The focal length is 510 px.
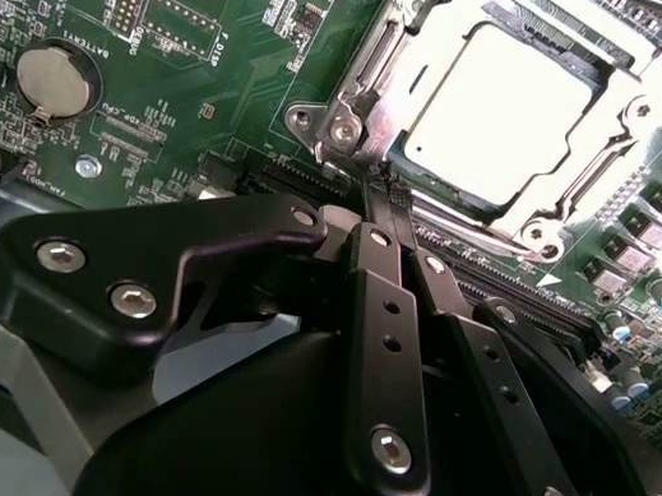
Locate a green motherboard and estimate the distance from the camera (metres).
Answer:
(186, 70), 0.143 metres

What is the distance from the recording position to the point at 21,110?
0.495 feet

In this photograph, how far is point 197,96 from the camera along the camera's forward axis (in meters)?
0.146

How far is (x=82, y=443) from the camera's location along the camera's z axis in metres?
0.062

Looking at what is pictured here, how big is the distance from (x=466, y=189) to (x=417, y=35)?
0.155ft

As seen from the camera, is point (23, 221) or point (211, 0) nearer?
point (23, 221)

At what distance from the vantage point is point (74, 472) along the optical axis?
0.062 m

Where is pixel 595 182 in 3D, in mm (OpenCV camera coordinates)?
(80, -20, 150)

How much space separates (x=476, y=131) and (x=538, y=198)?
0.031m

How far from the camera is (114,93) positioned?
0.483 feet

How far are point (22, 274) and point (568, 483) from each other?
0.261 ft

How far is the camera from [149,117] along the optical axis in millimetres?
151

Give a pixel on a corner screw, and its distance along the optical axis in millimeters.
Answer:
(343, 129), 144 millimeters

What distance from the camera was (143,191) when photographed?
0.164m

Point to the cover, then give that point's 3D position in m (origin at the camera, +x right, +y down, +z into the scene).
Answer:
(647, 94), at (0.087, -0.042, 0.135)

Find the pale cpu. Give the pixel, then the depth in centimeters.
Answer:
(499, 102), 13.6 centimeters

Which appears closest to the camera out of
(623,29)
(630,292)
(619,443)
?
(619,443)

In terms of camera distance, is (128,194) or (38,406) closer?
(38,406)

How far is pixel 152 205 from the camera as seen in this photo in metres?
0.090

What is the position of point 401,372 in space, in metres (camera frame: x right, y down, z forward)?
(0.011, 0.019, 0.077)

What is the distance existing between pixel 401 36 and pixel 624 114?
0.220 feet
